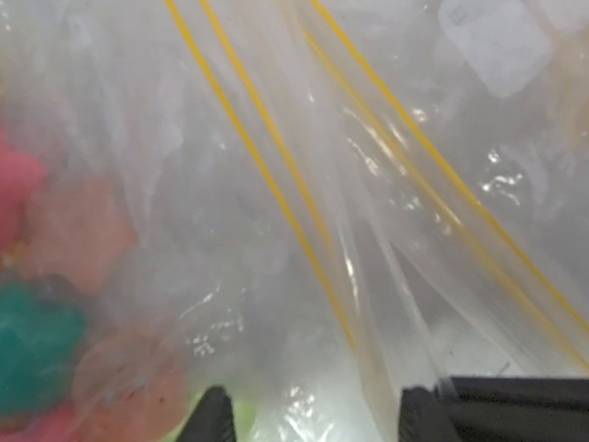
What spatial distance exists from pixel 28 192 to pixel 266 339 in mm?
60

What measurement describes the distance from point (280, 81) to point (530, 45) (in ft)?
0.214

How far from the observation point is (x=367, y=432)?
14.2 centimetres

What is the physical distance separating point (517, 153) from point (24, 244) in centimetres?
11.7

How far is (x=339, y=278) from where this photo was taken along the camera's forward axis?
0.433 ft

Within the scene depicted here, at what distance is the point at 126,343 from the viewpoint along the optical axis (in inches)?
4.78

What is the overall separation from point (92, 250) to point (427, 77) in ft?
0.277

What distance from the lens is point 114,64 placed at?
0.109m

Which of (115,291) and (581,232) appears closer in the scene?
(115,291)

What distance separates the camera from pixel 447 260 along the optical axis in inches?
5.43

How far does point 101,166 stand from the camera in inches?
4.44

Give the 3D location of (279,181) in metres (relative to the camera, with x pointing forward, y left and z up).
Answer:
(0.123, 0.003, 0.009)

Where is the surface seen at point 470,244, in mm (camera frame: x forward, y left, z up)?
(138, -46, -5)

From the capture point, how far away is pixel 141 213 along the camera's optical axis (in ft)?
0.384

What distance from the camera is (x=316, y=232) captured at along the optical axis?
12.8 cm

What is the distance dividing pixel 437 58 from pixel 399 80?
0.011 metres

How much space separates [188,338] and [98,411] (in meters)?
0.022

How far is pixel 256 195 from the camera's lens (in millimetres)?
122

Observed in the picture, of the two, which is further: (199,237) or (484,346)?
(484,346)

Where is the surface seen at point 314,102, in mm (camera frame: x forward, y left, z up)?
(120, -5, 26)

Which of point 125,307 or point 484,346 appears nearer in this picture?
point 125,307
